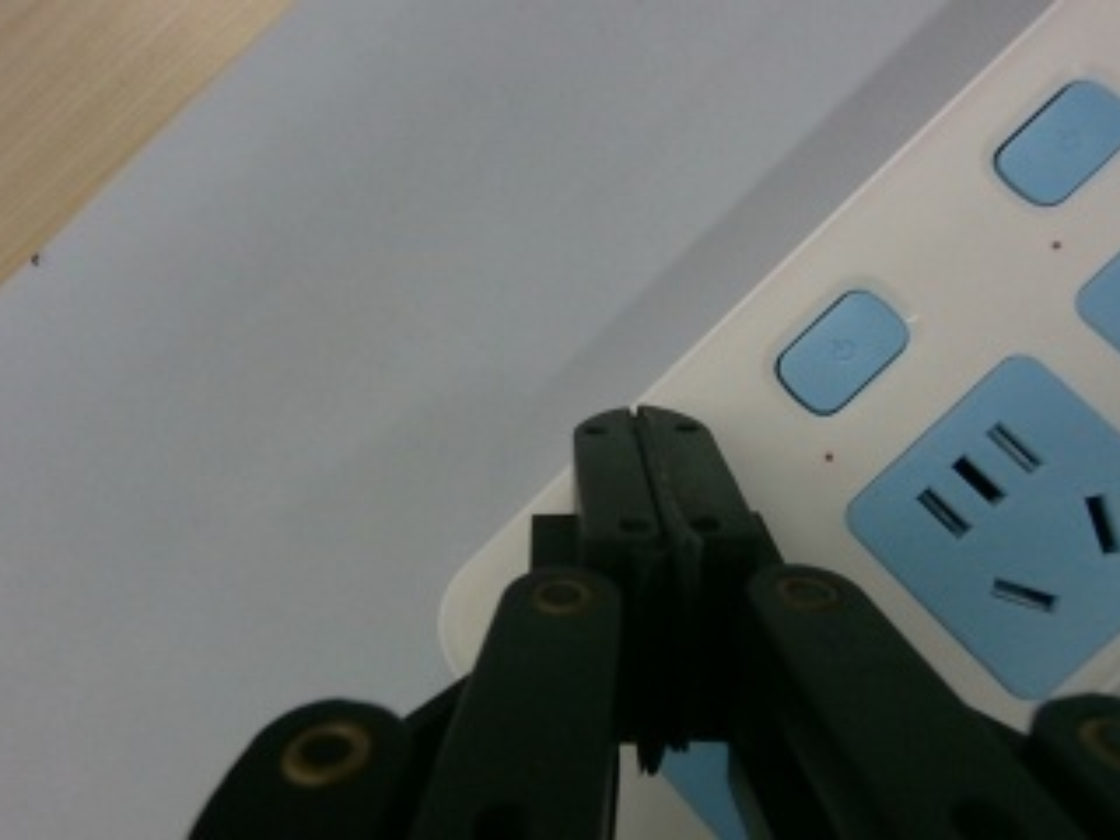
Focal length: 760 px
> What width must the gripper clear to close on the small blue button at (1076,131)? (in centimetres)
1.1cm
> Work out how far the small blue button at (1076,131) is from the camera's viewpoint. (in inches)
4.1in
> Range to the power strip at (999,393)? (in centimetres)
10.3cm
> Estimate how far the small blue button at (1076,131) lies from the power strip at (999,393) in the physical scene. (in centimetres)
3.9cm
